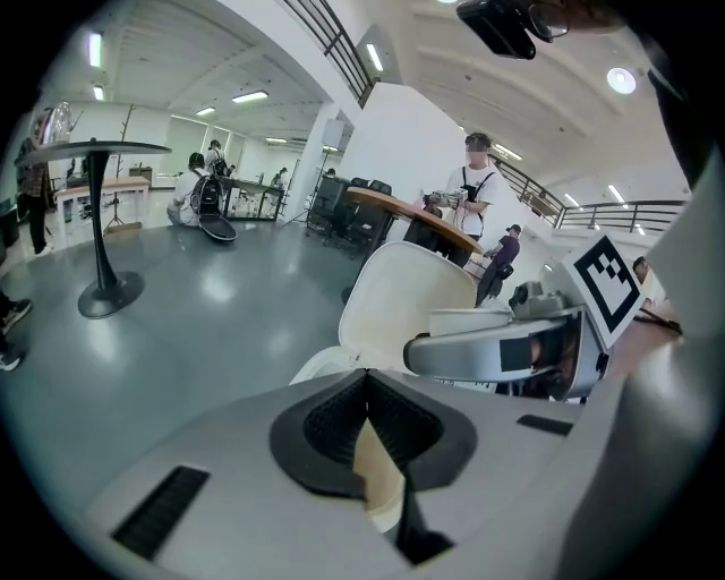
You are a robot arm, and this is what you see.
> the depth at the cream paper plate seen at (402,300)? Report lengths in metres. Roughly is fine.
0.30 m from the camera.
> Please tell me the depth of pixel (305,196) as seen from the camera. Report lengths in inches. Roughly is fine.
About 118 in from the camera.
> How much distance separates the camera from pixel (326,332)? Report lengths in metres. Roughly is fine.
About 0.99 m from the camera.
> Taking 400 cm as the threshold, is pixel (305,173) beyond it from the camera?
no
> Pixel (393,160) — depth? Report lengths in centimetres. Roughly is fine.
Maybe 289 cm.
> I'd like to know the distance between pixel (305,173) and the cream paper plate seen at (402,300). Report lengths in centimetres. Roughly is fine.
About 344 cm, straight-line.
